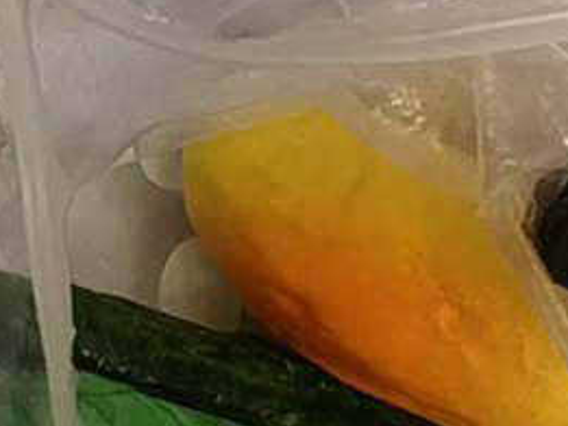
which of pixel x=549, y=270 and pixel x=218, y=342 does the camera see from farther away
Pixel x=218, y=342
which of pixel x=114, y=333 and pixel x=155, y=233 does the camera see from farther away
Pixel x=155, y=233
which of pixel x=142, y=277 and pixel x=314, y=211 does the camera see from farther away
Pixel x=142, y=277
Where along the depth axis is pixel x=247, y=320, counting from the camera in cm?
17.3 centimetres
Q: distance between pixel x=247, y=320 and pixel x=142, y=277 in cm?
2.9 centimetres
